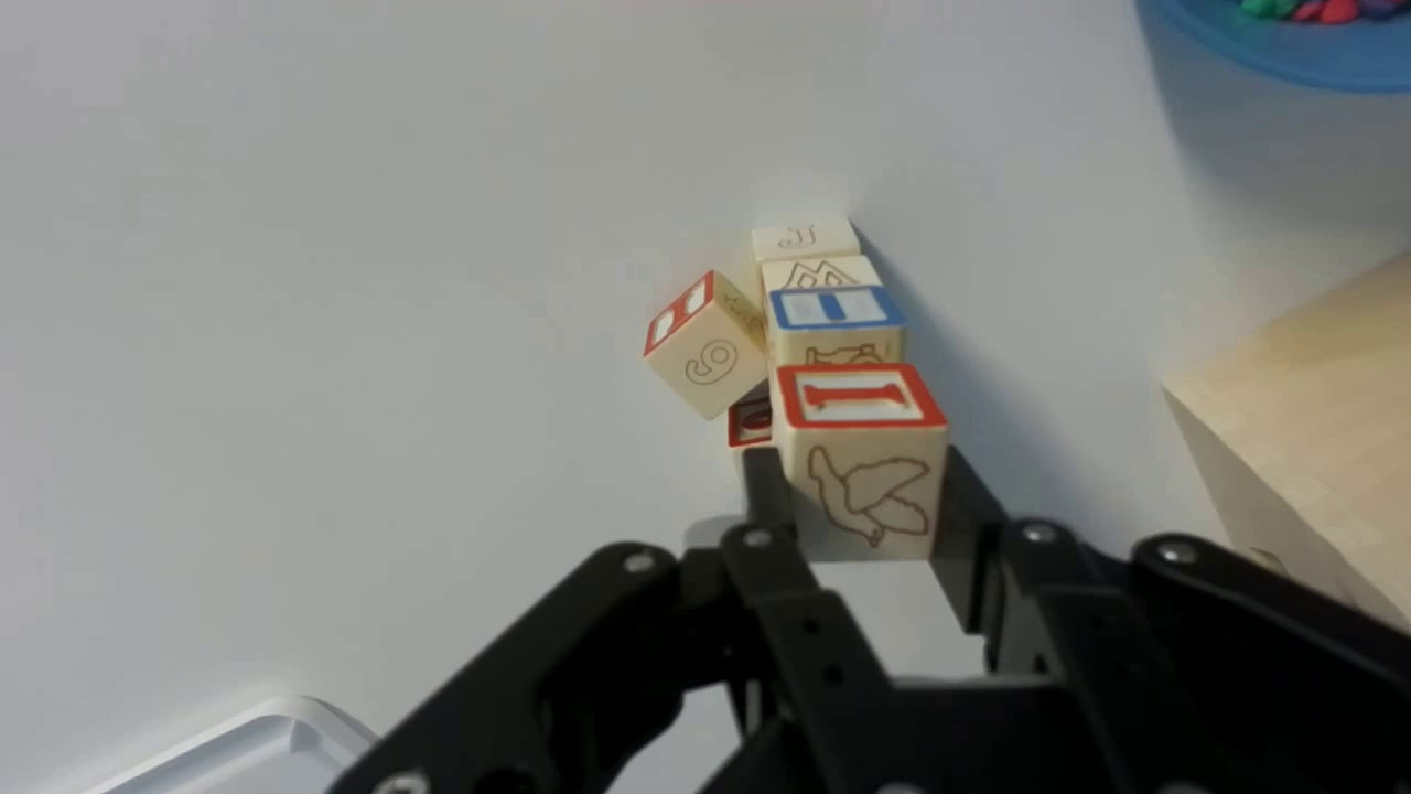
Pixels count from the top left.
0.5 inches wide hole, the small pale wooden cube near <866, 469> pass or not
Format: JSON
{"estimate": false}
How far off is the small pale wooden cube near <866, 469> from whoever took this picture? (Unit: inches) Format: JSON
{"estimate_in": 6.1}
